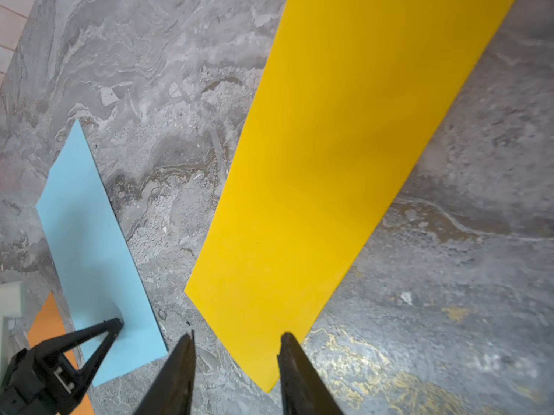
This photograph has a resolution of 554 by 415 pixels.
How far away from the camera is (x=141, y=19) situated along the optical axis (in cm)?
22.4

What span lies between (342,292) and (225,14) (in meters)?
0.206

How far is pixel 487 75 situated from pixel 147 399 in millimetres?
181

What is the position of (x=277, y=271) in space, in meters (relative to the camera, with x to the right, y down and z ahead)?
(-0.002, 0.044, 0.185)

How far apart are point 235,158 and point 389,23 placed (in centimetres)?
11.8

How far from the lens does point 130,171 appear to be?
0.252 m

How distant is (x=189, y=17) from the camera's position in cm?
19.9

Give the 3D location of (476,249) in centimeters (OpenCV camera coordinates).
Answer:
(9.6, 1.9, 13.8)

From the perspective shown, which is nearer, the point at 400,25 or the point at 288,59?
the point at 400,25

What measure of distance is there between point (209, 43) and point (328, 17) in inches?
3.70

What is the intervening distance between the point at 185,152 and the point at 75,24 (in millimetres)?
249

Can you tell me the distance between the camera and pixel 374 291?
0.521ft

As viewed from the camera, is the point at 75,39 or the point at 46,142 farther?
the point at 46,142

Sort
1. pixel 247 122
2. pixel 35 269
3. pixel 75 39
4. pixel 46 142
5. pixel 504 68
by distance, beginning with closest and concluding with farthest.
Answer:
1. pixel 504 68
2. pixel 247 122
3. pixel 75 39
4. pixel 46 142
5. pixel 35 269

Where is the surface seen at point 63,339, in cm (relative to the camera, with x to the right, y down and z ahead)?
(-22.2, 12.8, 22.4)

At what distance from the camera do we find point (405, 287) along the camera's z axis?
0.499ft

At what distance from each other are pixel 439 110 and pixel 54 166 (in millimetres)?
468

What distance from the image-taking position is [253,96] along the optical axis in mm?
182

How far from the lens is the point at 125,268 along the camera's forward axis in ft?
0.889

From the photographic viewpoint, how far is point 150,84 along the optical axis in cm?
22.7

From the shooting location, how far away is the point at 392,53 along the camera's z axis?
0.474 feet

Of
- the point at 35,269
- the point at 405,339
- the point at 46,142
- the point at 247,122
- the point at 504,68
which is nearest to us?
the point at 504,68

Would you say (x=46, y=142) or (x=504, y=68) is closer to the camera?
(x=504, y=68)
